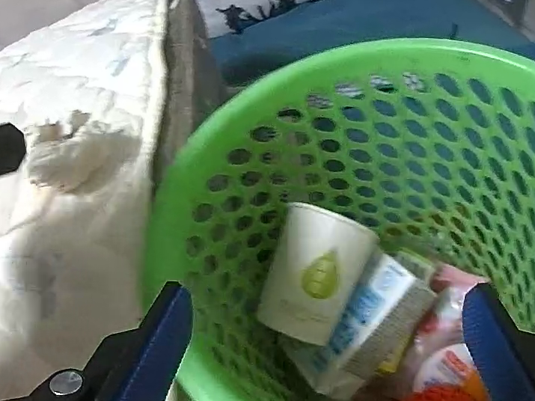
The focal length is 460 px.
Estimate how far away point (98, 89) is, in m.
0.363
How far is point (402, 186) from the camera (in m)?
0.379
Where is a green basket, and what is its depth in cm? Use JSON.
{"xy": [474, 155], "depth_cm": 33.4}
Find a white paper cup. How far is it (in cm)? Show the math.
Position in the image: (321, 256)
Edges: (272, 261), (352, 289)
Apparent span = sqrt((352 - 272)^2 + (289 - 261)^2) = 85 px
Actual span: about 5.5 cm
Depth = focal length * actual span / apparent span = 460 * 5.5 / 85 = 29.8 cm
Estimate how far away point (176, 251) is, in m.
0.218
